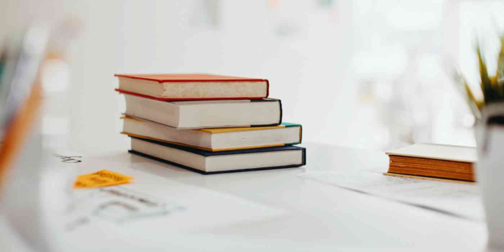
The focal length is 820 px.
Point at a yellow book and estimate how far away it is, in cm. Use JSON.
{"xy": [216, 134], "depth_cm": 94.8}
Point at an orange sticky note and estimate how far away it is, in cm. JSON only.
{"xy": [100, 179], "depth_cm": 87.9}
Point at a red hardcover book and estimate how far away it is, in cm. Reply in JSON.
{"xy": [193, 87], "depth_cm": 96.4}
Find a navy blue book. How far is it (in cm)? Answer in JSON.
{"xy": [220, 157], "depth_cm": 95.5}
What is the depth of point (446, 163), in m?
0.92
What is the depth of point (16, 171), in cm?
67.0
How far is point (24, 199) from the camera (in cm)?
68.1
